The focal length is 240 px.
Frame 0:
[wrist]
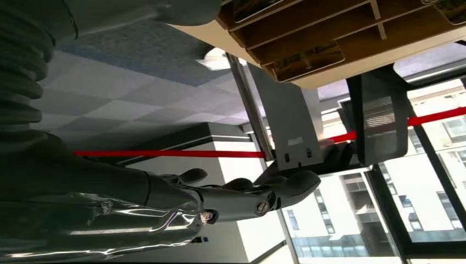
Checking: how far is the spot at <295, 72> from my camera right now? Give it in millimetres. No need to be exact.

209

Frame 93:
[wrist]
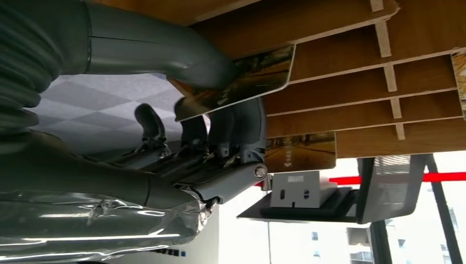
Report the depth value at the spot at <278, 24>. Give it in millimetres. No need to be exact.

116

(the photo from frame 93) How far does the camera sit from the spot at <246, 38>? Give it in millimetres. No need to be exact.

120

